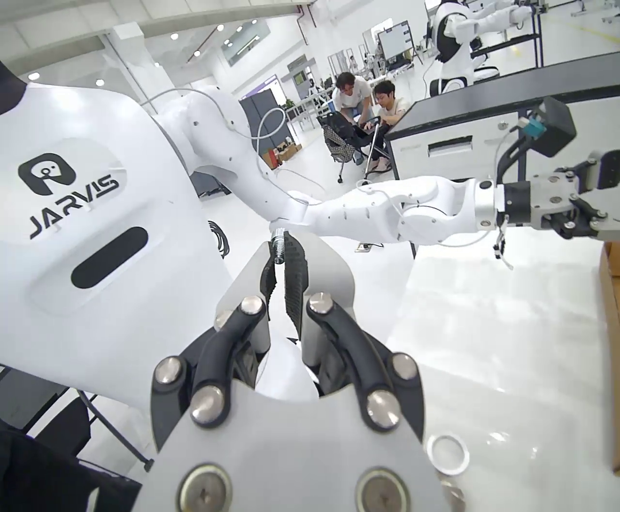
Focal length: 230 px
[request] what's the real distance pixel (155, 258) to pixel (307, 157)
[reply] 4265 mm
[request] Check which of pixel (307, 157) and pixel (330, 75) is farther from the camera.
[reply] pixel (330, 75)
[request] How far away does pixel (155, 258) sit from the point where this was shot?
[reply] 235 mm
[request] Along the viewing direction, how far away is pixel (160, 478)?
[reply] 45 mm
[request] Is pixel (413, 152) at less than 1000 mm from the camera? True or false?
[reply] true
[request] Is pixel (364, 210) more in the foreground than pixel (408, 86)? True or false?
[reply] true
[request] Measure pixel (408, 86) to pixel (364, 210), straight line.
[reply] 4918 mm
